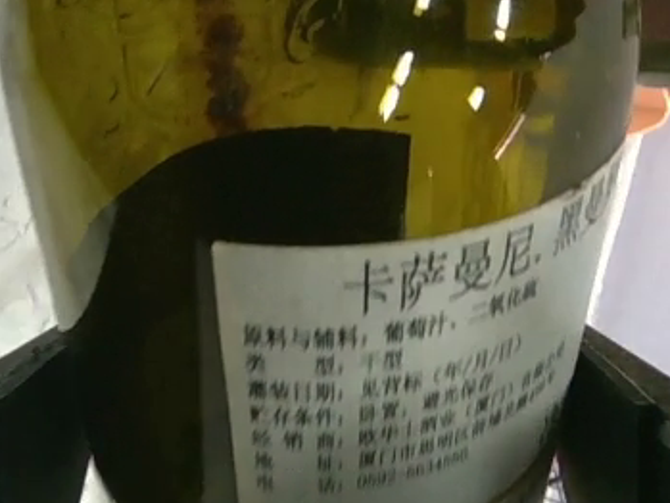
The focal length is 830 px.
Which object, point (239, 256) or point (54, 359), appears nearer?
point (239, 256)

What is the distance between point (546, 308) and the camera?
9.7 cm

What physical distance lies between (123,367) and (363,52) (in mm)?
47

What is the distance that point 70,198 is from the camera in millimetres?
92

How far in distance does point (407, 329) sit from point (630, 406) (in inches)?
1.30

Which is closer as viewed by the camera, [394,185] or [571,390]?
[394,185]

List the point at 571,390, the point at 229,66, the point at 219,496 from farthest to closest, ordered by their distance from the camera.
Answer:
1. the point at 571,390
2. the point at 219,496
3. the point at 229,66

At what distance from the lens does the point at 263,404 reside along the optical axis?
0.092 meters

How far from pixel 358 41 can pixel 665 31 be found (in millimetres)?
220

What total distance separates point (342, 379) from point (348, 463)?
12 mm

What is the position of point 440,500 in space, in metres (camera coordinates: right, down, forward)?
(0.013, 0.030, 0.102)

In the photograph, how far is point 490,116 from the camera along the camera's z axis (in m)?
0.083

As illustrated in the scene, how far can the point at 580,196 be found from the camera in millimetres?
93

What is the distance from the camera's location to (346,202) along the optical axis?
82 mm

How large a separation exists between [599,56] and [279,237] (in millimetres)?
40

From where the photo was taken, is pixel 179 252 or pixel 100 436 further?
pixel 100 436

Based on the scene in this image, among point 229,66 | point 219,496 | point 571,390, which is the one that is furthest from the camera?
point 571,390

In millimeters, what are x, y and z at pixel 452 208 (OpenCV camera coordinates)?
(12, -4, 84)

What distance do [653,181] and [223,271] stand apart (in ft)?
2.171

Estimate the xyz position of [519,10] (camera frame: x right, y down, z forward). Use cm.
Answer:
(1.8, -2.4, 8.2)

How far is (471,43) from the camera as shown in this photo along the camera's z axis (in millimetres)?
81

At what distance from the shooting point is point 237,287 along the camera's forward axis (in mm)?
86

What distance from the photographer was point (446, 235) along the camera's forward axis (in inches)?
3.33
